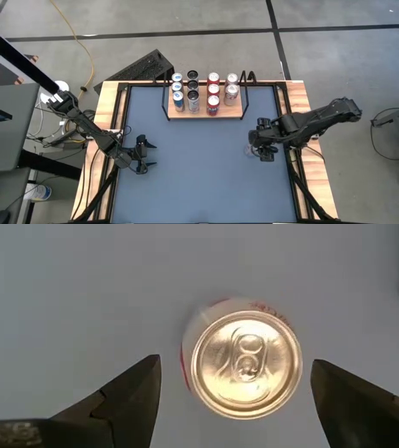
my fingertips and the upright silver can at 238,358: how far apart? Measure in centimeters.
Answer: I estimate 2.2 cm.
